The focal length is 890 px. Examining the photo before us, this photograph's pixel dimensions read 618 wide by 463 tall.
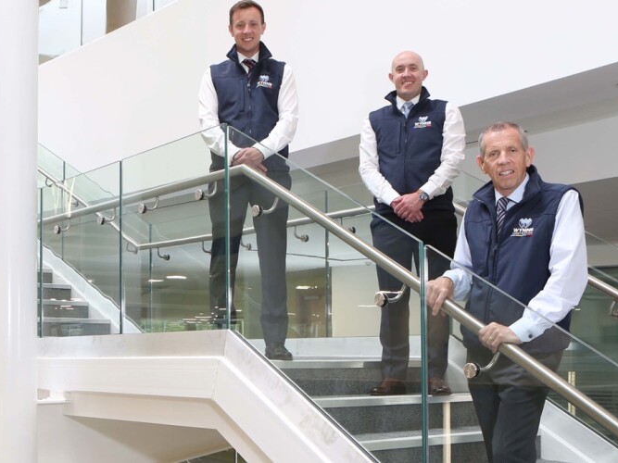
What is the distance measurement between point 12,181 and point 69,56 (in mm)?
6370

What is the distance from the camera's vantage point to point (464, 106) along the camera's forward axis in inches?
245

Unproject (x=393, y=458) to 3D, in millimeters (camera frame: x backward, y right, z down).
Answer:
(-2915, 278, 749)

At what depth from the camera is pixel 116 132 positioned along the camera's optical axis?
942 centimetres

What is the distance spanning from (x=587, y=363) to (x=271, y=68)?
2349mm

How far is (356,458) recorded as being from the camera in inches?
121

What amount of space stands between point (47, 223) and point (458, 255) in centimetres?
301

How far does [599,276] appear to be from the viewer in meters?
4.67

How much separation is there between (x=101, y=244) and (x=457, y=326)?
2.52m

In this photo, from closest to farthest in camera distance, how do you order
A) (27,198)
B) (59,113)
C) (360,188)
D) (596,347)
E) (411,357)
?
1. (411,357)
2. (596,347)
3. (27,198)
4. (360,188)
5. (59,113)

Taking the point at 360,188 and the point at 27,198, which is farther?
the point at 360,188

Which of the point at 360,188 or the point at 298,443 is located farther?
the point at 360,188

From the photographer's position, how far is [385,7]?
6783mm

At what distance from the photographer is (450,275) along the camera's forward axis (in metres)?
2.78

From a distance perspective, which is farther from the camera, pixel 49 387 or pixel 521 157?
pixel 49 387

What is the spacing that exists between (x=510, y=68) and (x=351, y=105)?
1.54 m

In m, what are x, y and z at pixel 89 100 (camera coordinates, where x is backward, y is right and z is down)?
(-9.88, -2.45, -1.46)

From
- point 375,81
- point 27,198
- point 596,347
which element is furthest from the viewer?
point 375,81

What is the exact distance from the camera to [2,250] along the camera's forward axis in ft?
14.0

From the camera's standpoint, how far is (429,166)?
13.6 feet

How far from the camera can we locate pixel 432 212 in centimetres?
405

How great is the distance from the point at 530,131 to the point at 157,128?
3.85m

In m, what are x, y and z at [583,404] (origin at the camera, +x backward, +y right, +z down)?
(-2.54, 0.79, 0.50)
